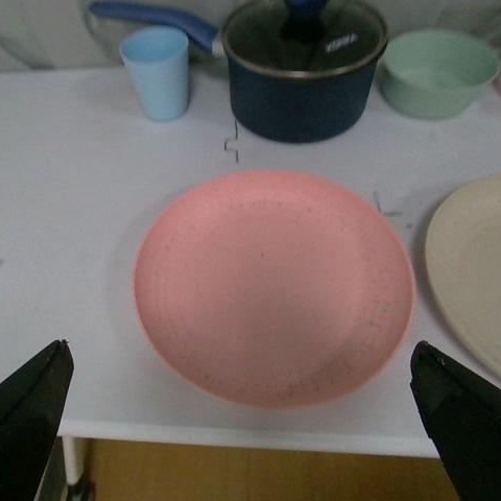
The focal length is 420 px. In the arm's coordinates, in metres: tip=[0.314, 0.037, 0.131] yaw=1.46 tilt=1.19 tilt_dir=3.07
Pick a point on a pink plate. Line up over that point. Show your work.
Pink plate: pixel (272, 284)
Where the gripper would land: (233, 495)
Offset right in the image: about 0.042 m
Offset up in the image: about 0.162 m
Image right, in the arm's axes = (cos(yaw), sin(yaw)) = (cos(1.46), sin(1.46)) = (0.111, 0.994)
Image up, in the arm's axes = (-sin(yaw), cos(yaw)) = (-0.994, 0.111)
Move = offset right * image right + offset up * image up = 0.042 * (0.111, 0.994) + 0.162 * (-0.994, 0.111) = (-0.156, 0.060) m
New position = tip + move = (0.314, 0.037) + (-0.156, 0.060) = (0.158, 0.097) m
Length of the move = sqrt((-0.156)^2 + 0.060^2) = 0.167 m
Lined up to begin with (within 0.02 m)? 0.167 >= 0.02, so no
